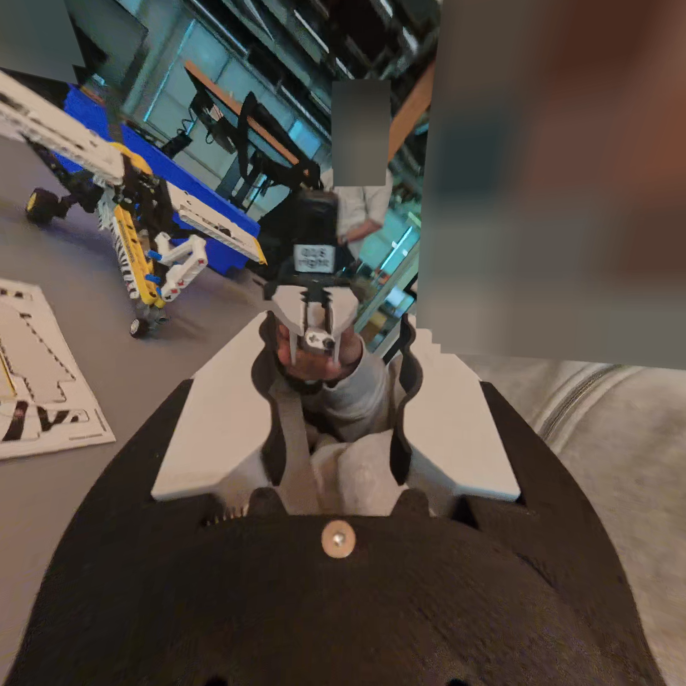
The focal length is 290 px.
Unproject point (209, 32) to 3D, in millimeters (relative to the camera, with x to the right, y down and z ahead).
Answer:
(-2146, -4976, 4615)

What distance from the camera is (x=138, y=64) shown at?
4.39 meters

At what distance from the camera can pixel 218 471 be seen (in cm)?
6.5

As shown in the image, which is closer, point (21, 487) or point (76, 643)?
point (76, 643)

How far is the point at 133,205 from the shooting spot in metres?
0.24

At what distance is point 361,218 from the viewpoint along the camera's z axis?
6.521 feet

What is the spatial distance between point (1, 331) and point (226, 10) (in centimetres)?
663.6

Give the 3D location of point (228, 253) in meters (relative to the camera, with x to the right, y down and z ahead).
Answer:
(-0.192, -0.149, 0.481)

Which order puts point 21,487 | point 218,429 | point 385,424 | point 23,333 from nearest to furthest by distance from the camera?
point 218,429, point 21,487, point 23,333, point 385,424

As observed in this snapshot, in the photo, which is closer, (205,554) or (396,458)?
(205,554)

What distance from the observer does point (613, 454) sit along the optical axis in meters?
0.15

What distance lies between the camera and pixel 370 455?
0.736ft

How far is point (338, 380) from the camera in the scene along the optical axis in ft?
1.11

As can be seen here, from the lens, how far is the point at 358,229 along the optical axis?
6.625 feet

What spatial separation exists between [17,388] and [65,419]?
0.03 meters

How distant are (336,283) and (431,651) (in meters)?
0.26

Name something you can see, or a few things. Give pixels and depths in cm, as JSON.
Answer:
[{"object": "printed sheet", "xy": [40, 374], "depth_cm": 14.8}, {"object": "half-built lego model", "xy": [122, 208], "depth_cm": 24.0}]

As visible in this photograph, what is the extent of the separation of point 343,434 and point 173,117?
6648mm
